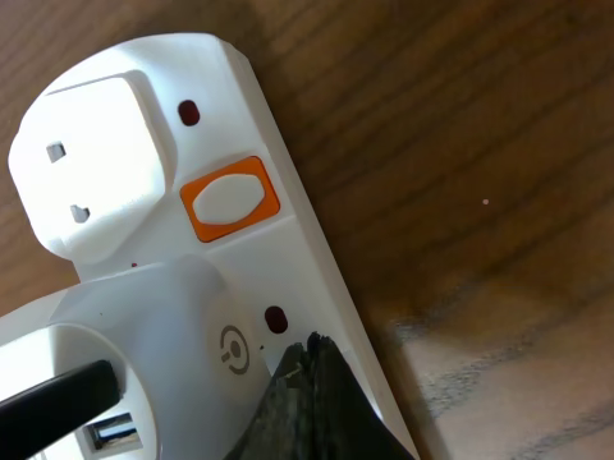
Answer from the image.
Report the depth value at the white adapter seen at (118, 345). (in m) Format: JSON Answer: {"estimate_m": 0.071}
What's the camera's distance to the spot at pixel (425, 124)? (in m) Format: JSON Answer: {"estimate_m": 0.108}
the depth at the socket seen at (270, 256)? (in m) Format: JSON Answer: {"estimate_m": 0.101}
